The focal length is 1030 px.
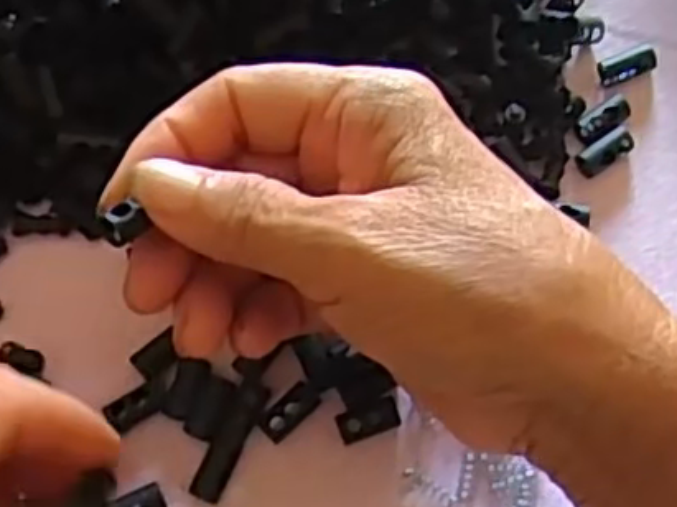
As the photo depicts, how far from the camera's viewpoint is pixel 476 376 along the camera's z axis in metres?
0.226

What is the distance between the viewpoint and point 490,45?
32.6 cm

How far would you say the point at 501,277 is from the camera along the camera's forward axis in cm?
22.0

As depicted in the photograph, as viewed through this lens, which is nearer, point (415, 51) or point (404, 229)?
point (404, 229)

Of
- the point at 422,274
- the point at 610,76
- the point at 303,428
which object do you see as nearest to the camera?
the point at 422,274

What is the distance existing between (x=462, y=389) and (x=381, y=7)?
5.27 inches

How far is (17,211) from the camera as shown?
328 millimetres

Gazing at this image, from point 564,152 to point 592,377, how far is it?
4.82 inches

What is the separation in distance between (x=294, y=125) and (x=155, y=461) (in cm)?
11.2

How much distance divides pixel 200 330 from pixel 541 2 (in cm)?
15.6

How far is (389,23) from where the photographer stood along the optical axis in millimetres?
313

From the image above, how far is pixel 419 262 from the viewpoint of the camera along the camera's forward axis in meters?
0.219

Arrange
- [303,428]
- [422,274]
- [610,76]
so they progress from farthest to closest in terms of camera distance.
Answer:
[610,76] → [303,428] → [422,274]

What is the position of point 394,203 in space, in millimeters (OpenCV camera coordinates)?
(13, -11, 228)

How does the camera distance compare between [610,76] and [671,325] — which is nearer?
[671,325]

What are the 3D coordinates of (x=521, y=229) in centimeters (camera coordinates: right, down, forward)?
(4.1, -0.5, 22.7)

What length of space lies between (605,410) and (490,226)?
0.158 ft

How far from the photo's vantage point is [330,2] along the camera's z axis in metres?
0.309

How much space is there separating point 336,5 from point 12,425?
150 mm

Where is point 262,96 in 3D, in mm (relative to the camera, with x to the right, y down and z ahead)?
(-18, -39, 257)

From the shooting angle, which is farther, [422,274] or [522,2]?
[522,2]

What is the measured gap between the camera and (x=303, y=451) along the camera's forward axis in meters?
0.301

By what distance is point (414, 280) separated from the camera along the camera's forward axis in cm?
22.0
